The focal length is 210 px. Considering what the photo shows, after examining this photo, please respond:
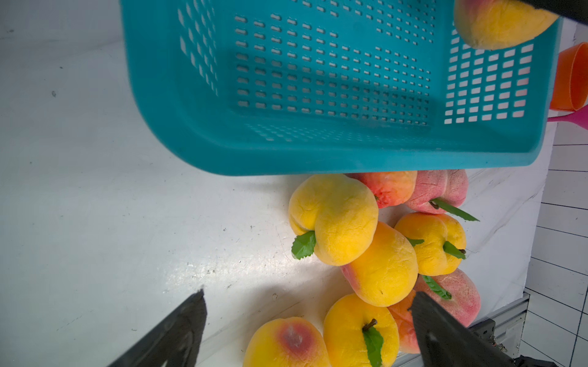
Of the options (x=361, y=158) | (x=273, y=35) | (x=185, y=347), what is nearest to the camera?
(x=185, y=347)

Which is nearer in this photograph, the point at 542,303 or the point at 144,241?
the point at 144,241

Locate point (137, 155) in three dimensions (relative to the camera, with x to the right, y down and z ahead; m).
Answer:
(-0.122, -0.020, 0.153)

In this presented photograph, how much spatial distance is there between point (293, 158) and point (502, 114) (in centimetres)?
29.5

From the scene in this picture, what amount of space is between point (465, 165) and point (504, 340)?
2.117 ft

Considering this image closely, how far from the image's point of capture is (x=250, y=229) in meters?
0.20

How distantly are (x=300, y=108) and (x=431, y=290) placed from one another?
0.28 m

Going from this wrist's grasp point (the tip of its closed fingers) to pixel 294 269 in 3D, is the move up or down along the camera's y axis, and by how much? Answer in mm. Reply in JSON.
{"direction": "down", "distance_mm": 37}

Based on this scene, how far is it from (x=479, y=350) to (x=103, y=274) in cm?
22.2

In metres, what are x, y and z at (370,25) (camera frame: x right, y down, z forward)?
(0.074, -0.163, 0.226)

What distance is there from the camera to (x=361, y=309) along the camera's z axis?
210 mm

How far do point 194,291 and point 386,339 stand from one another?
186 mm

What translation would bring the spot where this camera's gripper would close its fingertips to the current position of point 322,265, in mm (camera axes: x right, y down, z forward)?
(24, 39, 146)

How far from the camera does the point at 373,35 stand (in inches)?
9.03

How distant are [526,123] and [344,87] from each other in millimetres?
204

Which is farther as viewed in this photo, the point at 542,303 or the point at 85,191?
the point at 542,303

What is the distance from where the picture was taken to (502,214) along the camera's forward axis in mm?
429

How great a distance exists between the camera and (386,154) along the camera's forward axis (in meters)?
0.12

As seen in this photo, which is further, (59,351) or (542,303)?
(542,303)

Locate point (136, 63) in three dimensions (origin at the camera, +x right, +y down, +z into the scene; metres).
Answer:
(-0.055, -0.037, 0.069)

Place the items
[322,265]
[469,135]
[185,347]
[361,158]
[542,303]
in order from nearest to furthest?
[185,347]
[361,158]
[322,265]
[469,135]
[542,303]

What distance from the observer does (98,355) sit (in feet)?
0.52

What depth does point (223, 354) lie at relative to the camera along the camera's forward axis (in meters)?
0.20

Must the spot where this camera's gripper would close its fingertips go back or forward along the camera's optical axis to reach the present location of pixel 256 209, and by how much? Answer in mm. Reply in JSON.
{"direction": "forward", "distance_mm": 103}

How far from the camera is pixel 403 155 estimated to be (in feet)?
0.42

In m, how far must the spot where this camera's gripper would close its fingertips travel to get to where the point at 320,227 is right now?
0.07

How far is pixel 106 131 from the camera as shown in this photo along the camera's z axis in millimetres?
144
